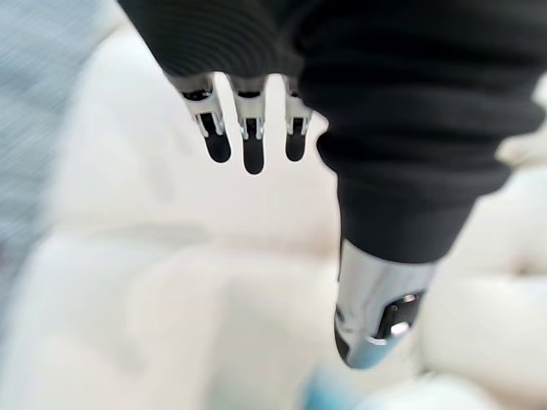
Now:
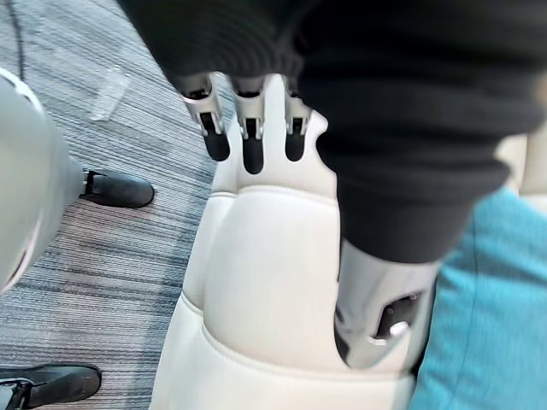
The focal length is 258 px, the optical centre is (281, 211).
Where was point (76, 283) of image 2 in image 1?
out of view
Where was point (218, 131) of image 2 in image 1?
on the gripper
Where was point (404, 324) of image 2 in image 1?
on the gripper
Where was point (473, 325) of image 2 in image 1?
hidden
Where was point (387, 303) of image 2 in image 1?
on the gripper
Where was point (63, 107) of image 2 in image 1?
out of view
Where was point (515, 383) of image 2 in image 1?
hidden
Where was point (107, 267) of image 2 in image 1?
out of view
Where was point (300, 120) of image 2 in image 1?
on the gripper
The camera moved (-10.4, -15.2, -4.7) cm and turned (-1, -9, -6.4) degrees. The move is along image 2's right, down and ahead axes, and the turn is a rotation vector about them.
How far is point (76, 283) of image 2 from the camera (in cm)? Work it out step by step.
Match in image 1: out of view, so can't triangulate
Depth ~ 51.1 cm
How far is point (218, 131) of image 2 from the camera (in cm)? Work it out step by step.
Match in image 1: it moves with the camera, so can't triangulate
Depth ~ 15.9 cm
